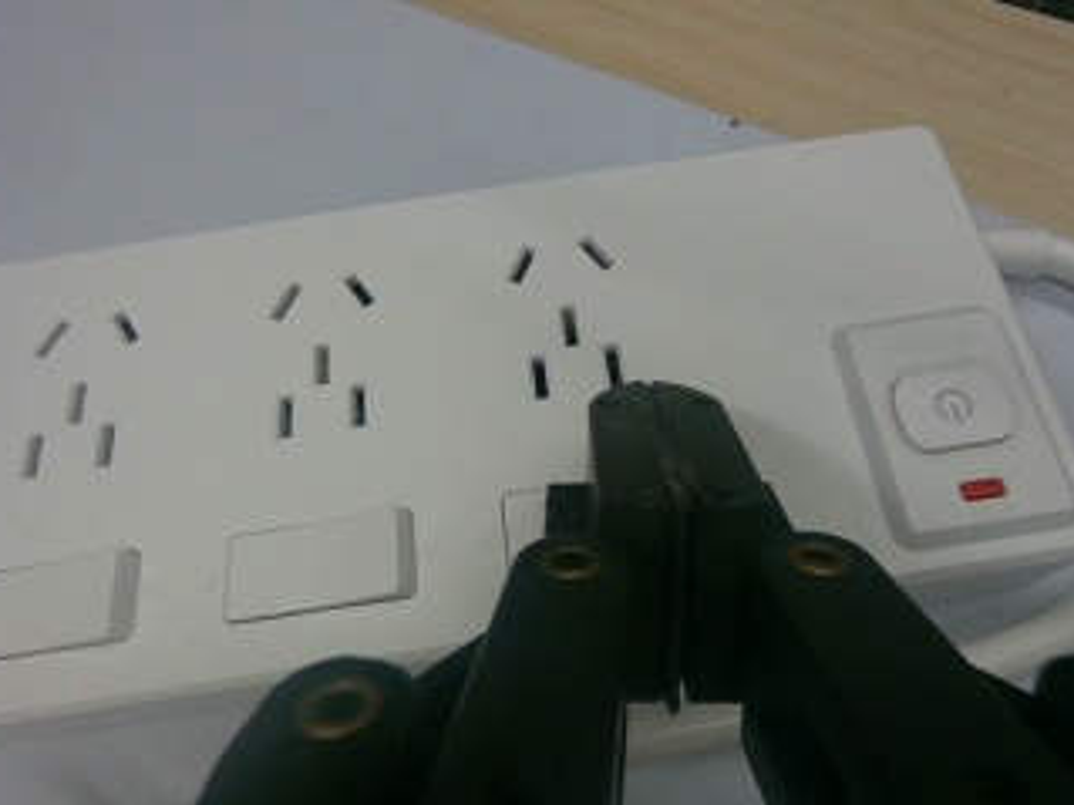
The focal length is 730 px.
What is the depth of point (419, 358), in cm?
12.8
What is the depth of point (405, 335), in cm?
13.0
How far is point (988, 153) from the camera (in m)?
0.20
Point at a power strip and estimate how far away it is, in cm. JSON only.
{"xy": [227, 432], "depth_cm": 12.4}
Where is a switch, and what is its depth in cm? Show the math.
Pixel: (42, 607)
Edges: (34, 567), (48, 650)
Span in the image = √((48 - 34)² + (650 - 567)²) = 84 px
Actual span ≈ 1.4 cm
Distance = focal length · actual span / span in the image = 730 · 1.4 / 84 = 12.2 cm
